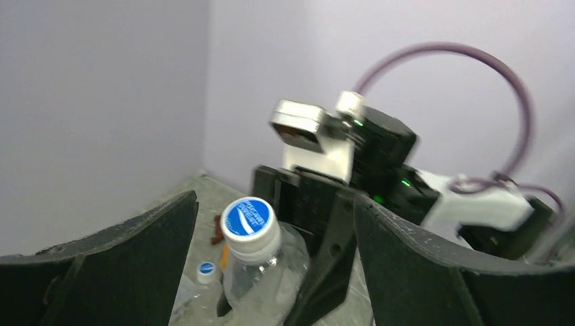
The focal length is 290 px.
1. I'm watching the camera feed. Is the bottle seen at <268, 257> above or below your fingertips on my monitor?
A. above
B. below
B
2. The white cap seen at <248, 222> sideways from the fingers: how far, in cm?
1.4 centimetres left.
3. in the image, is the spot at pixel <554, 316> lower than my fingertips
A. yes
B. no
A
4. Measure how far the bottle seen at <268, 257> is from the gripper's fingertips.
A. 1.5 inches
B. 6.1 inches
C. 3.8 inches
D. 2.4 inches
A
